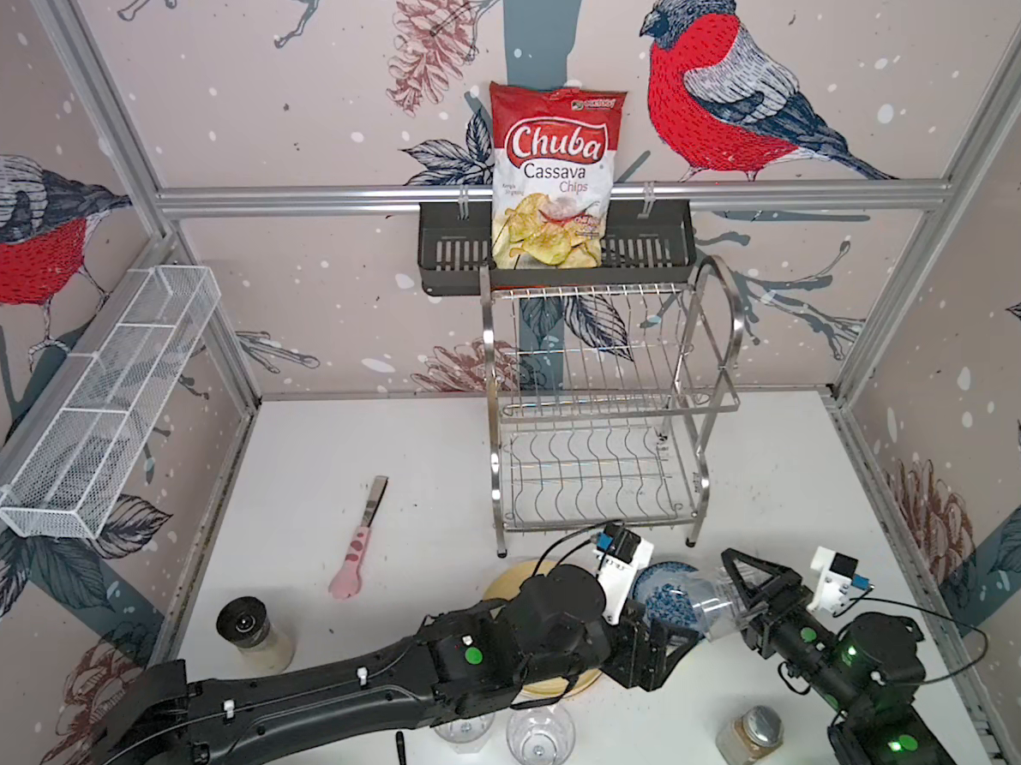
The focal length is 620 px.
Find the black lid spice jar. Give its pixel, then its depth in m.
(243, 621), 0.812 m
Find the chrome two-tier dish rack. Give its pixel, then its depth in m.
(606, 422), 1.119 m
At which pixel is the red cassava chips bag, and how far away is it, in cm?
(555, 147), 84.2 cm
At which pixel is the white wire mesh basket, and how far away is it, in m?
(107, 398), 0.803 m
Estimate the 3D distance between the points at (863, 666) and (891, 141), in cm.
75.5
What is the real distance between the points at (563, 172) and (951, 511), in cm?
78.6
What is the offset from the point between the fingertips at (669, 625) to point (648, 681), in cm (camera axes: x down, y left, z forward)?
3.0, 4.1, -8.3
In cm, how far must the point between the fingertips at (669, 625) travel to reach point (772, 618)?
10.8
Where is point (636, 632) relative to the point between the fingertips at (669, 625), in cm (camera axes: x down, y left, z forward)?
-2.1, 5.5, -9.5
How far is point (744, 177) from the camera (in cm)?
96.2
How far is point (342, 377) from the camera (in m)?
1.25
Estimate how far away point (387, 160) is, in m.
0.93
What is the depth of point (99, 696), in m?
0.84
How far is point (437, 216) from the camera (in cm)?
93.8
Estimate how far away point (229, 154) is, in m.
0.92
